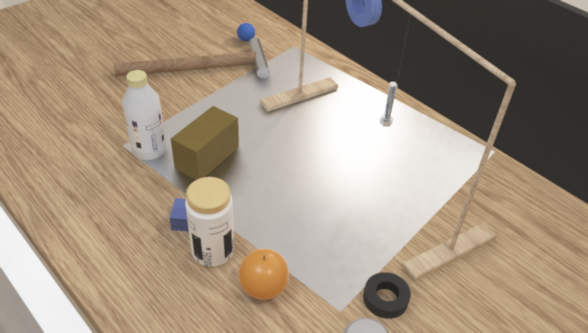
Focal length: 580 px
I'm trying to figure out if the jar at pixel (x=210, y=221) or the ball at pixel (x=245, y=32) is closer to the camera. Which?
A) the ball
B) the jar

B

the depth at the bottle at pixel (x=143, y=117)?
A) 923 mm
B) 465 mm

A

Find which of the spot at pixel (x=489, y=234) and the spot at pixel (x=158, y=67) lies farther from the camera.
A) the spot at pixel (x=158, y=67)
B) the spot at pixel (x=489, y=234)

A

